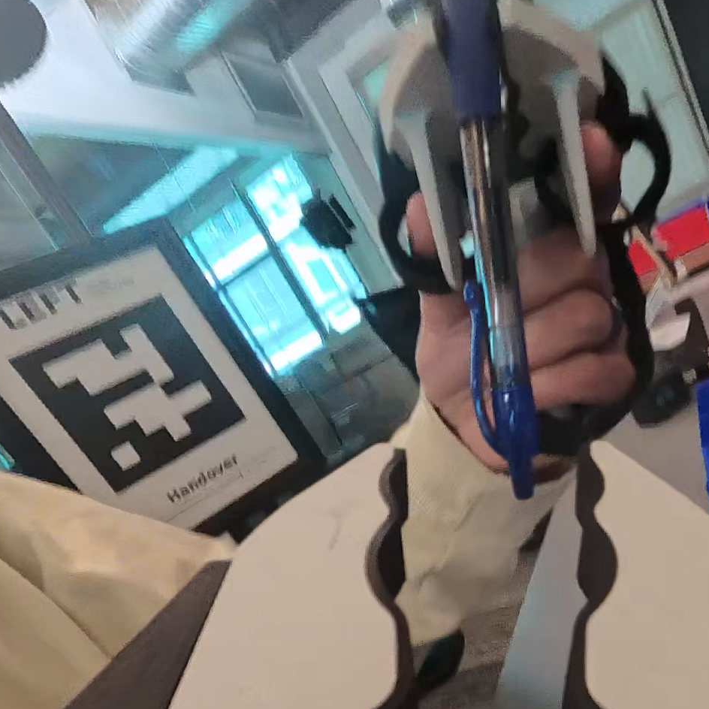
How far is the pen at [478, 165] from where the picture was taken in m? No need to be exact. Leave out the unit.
0.15

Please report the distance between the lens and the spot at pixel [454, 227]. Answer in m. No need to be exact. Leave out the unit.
0.21

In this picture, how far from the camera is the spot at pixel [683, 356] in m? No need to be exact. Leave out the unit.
0.96

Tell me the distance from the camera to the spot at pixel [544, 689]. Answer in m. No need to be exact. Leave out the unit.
0.35

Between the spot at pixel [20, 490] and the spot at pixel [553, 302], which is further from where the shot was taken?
spot at pixel [20, 490]

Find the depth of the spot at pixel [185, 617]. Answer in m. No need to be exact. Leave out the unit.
0.08

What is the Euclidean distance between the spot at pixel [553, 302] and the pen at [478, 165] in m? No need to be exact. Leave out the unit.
0.09

